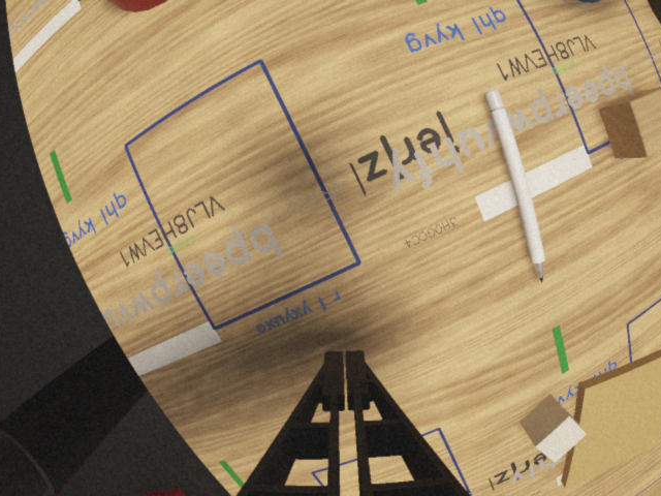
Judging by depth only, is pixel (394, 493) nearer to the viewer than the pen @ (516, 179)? yes
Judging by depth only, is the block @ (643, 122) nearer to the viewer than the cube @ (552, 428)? yes
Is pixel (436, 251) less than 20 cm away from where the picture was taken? yes
